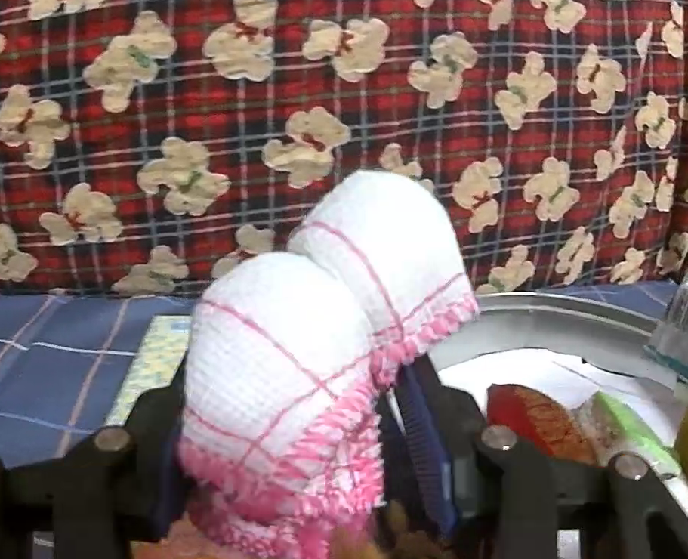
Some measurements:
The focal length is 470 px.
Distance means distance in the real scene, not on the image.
Can you measure the spot at (664, 421) to the spot at (264, 531)? Tell me briefly. roughly 330 millimeters
Find the distance between the spot at (264, 531) and the camera. Answer in a sentence. I'd estimate 82 millimeters.
Distance from camera: which is greater, the spot at (582, 456) or the spot at (356, 35)? Answer in a sentence. The spot at (356, 35) is deeper.
Not the pixel distance, the real one: how far is the spot at (582, 456) from the spot at (200, 408)? Tell me briefly. Close to 191 millimeters.
I'm checking: the spot at (466, 509) further than 100 millimeters from the camera? Answer yes or no. no
distance camera the spot at (200, 408)
Tell me briefly. Looks like 82 millimeters.
